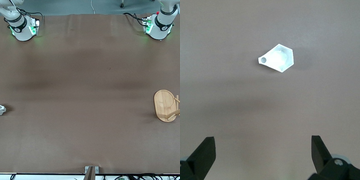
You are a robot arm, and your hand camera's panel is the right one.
The cup located at x=277, y=58 sits seventeen inches from the gripper's fingertips.
